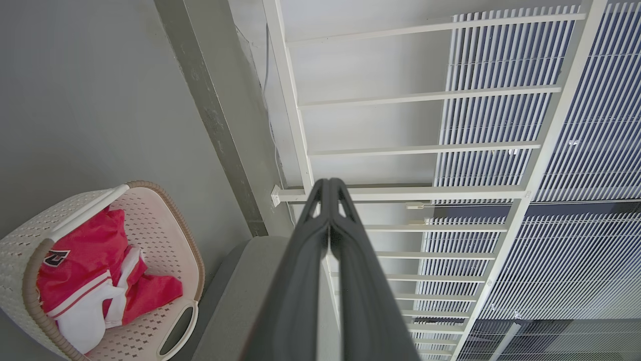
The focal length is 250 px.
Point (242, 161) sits 0.806 m from the camera.
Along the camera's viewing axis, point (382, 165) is 1.137 m out.
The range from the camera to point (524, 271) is 1.198 m.
